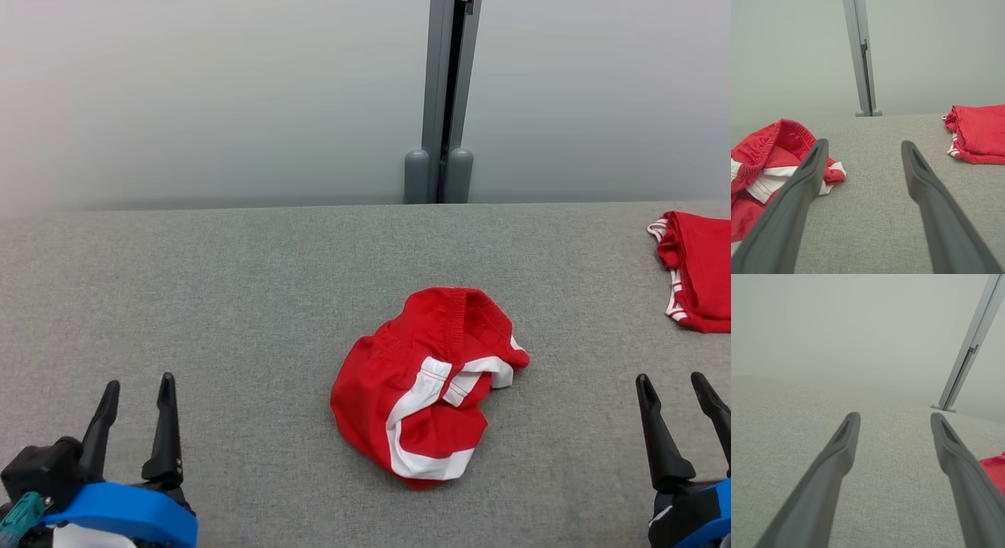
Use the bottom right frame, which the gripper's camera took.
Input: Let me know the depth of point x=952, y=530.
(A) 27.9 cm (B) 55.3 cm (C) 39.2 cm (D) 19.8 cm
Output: (D) 19.8 cm
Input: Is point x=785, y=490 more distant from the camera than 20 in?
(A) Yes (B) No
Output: (B) No
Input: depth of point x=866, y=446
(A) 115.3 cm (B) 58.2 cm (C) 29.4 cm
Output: (C) 29.4 cm
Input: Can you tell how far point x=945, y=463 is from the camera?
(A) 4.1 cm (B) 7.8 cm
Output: (B) 7.8 cm
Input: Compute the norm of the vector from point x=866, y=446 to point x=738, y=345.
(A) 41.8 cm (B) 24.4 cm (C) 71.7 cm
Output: (C) 71.7 cm
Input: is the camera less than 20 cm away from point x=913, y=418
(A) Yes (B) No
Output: (B) No
